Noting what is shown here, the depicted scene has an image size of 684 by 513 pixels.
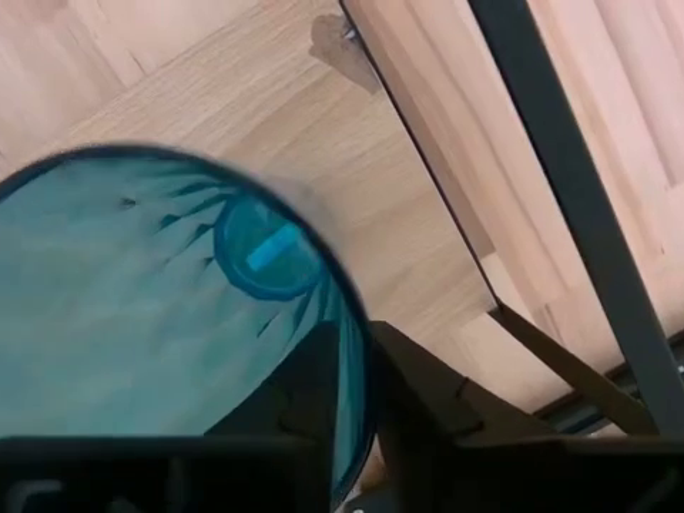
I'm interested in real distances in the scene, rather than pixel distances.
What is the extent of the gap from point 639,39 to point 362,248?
8.26 inches

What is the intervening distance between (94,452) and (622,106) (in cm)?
33.5

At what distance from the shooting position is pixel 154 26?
26.0 cm

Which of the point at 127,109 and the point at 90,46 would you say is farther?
the point at 90,46

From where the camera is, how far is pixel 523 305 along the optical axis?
1.008ft

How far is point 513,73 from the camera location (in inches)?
4.17

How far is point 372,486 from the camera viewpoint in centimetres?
31.2

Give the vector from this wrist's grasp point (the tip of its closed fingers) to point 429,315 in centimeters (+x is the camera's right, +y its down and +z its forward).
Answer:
(4.4, 1.3, 15.2)

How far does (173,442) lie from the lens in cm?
3.5

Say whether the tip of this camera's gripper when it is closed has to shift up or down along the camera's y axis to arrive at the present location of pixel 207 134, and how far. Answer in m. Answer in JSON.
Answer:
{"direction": "up", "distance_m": 0.082}

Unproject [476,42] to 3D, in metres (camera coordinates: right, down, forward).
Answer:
(0.079, -0.126, 0.277)

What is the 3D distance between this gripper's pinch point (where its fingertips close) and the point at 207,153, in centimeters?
16.3

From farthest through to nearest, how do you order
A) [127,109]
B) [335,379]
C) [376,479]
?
[376,479]
[127,109]
[335,379]

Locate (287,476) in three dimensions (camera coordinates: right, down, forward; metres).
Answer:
(-0.004, 0.017, 0.036)

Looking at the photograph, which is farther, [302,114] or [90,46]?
[90,46]

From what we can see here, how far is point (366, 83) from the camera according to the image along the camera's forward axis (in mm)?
236

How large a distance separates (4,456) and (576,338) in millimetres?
336

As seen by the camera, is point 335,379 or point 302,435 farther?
point 335,379

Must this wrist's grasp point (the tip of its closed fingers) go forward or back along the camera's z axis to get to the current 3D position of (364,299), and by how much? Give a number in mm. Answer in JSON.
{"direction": "forward", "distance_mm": 147}

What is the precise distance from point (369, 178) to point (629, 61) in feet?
0.589

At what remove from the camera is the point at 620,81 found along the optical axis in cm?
28.7

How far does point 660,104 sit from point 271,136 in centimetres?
23.9

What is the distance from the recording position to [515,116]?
0.286m

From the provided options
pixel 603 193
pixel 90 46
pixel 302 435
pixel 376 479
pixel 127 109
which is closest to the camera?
pixel 302 435

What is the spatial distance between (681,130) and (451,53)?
0.499 feet

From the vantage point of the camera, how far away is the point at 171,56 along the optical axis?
26.4 centimetres

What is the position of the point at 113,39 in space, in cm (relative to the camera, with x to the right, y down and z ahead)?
(-13.2, -12.5, 25.9)
